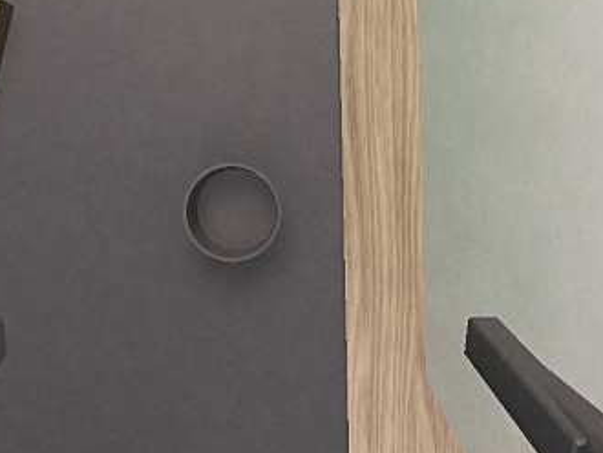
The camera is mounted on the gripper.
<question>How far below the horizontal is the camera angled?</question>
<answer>83°.</answer>
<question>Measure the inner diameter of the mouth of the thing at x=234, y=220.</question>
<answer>57 millimetres.</answer>
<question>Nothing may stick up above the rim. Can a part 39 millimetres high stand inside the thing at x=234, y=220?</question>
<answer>No.</answer>
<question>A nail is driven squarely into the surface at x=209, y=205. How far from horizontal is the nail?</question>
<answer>89°.</answer>
